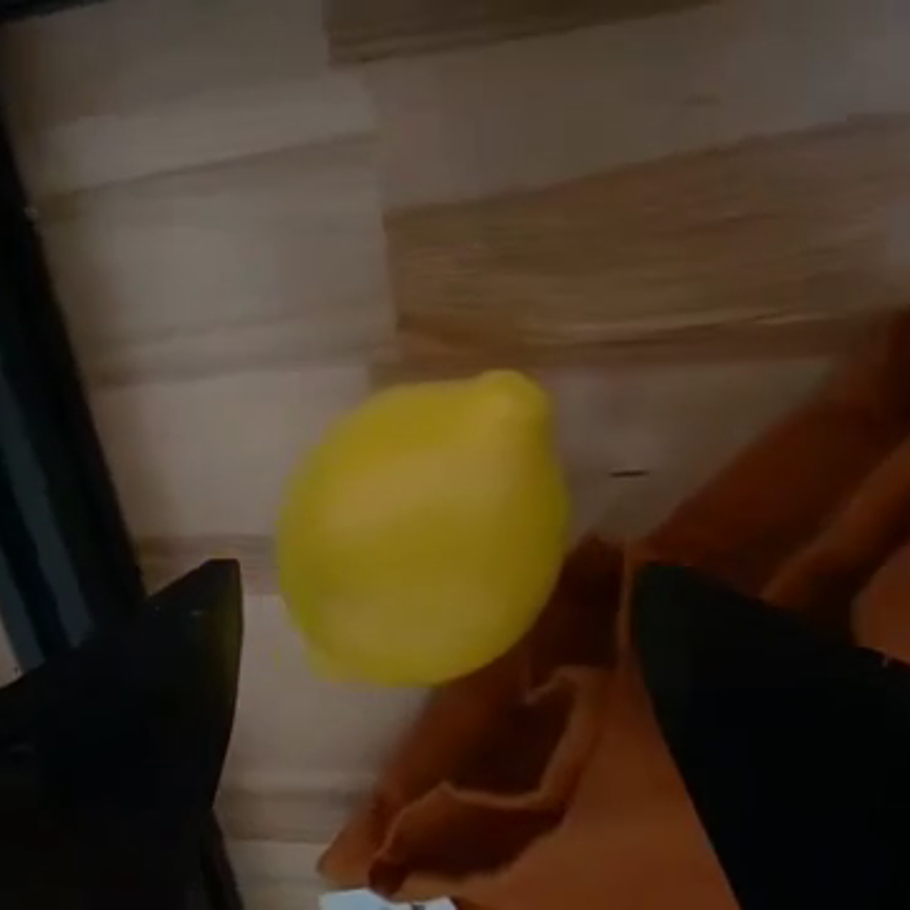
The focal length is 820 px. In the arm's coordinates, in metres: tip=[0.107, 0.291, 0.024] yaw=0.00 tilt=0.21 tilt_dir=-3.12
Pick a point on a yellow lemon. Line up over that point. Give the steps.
Yellow lemon: at (420, 527)
Going straight down, the gripper lands at: (449, 579)
Offset right in the image ~ -0.004 m
Offset up in the image ~ 0.008 m
Image right, in the arm's axes = (cos(yaw), sin(yaw)) = (cos(0.00), sin(0.00)) = (1.000, 0.000)
Image up, in the arm's axes = (-sin(yaw), cos(yaw)) = (0.000, 1.000)
Move = offset right * image right + offset up * image up = -0.004 * (1.000, 0.000) + 0.008 * (0.000, 1.000) = (-0.004, 0.008) m
Goal = tip + move = (0.107, 0.291) + (-0.004, 0.008) = (0.103, 0.299) m
Distance to move = sqrt((-0.004)**2 + 0.008**2) = 0.009 m
Lined up to begin with (within 0.02 m)? 0.009 < 0.02, so yes
